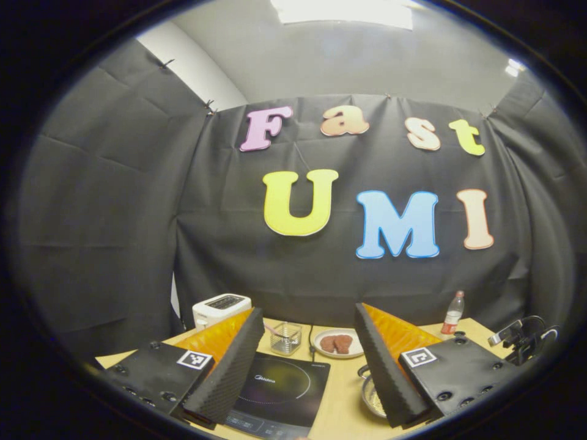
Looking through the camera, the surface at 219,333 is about 103 mm away.
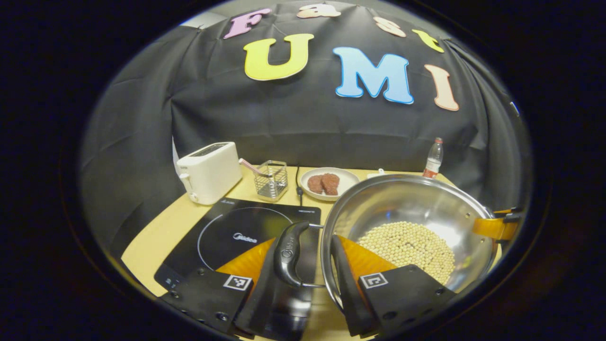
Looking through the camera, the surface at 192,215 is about 398 mm away.
